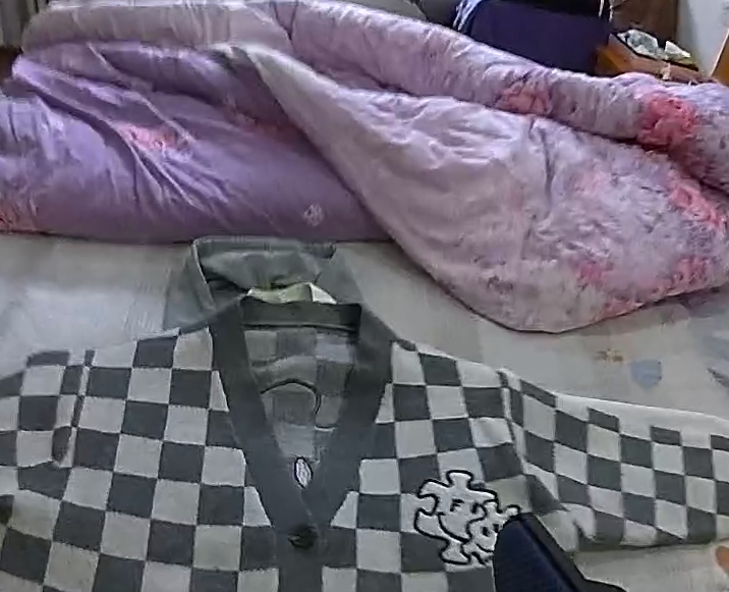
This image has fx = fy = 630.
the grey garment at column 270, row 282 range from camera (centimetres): 84.3
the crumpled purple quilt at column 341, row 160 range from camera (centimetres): 95.7
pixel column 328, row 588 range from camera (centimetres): 53.8
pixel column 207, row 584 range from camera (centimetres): 51.9
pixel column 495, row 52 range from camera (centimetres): 121.9
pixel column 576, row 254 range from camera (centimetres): 89.7
